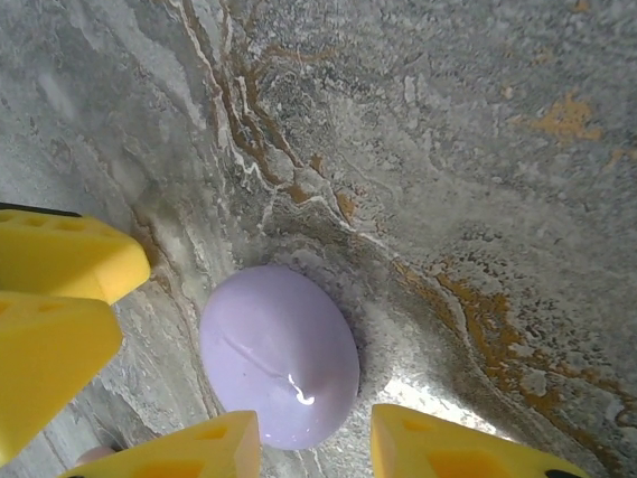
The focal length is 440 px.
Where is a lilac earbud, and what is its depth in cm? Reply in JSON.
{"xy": [279, 353], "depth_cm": 10.0}
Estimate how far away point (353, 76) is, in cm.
9.6
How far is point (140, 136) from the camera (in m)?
0.154
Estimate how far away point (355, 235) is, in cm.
10.5
